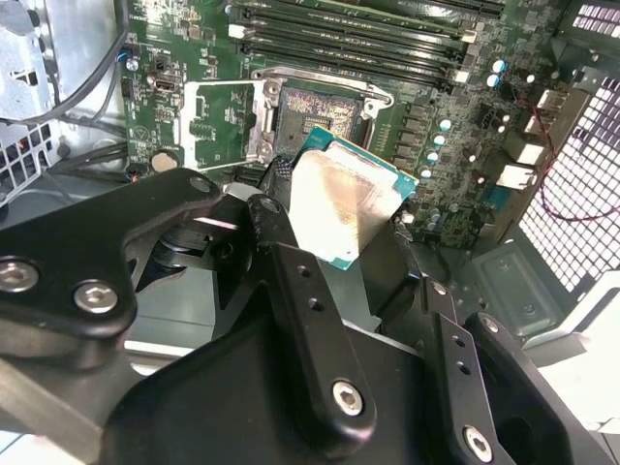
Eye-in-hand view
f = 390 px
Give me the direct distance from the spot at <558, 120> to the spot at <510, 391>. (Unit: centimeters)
23.9 centimeters

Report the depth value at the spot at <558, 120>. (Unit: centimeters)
26.2 centimeters

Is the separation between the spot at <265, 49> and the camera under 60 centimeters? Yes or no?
yes

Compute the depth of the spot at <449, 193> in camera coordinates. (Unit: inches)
12.6 inches

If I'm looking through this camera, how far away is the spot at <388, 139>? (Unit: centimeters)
29.3 centimeters

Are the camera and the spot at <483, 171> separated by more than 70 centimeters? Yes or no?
no

